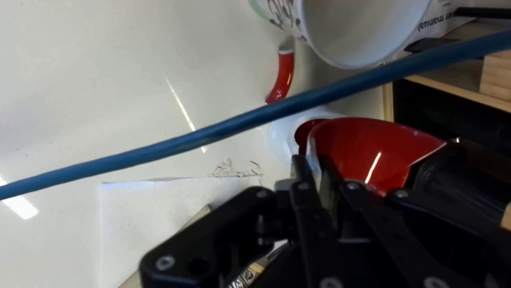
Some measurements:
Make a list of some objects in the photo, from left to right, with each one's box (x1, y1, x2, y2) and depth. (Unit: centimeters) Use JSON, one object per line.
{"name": "white paper sheet", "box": [99, 176, 261, 288], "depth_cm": 28.4}
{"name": "white mug", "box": [248, 0, 430, 69], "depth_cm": 19.3}
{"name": "white paper sheet", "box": [387, 0, 475, 62], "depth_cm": 31.0}

